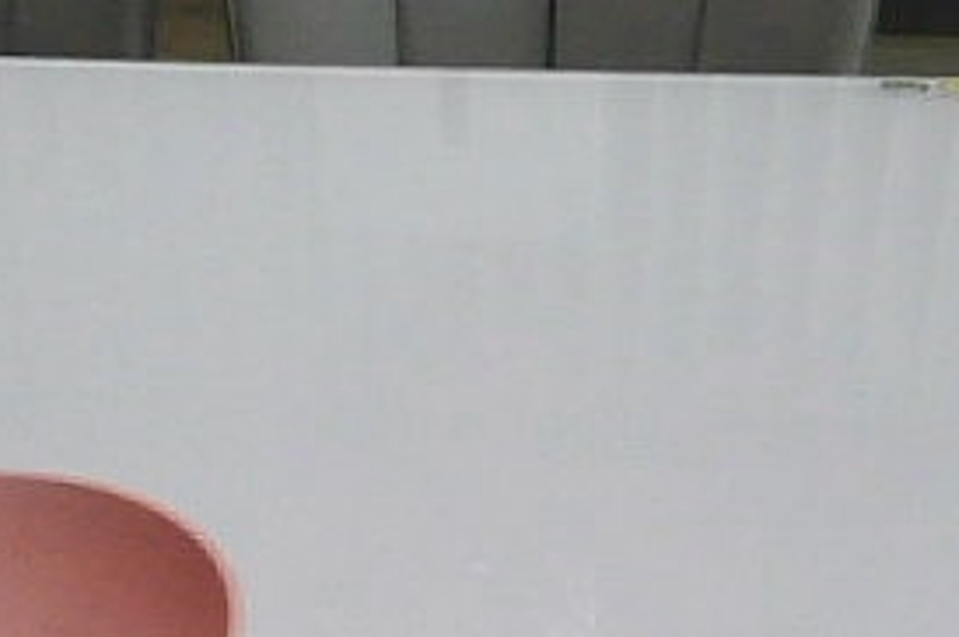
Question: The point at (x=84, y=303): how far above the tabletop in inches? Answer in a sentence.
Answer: The point at (x=84, y=303) is 0.0 inches above the tabletop.

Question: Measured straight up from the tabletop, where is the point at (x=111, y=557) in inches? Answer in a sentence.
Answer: Relative to the tabletop, the height of the point at (x=111, y=557) is 1.8 inches.

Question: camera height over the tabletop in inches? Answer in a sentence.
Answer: The camera is 10.3 inches above the tabletop.

